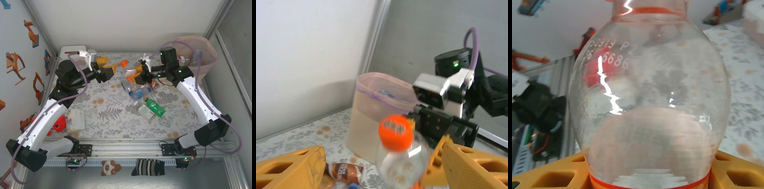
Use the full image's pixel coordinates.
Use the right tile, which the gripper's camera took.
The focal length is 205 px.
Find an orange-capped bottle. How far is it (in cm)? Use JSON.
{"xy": [649, 106], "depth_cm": 5.3}
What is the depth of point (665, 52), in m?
0.056
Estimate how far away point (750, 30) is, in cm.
64.2
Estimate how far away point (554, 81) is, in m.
0.702
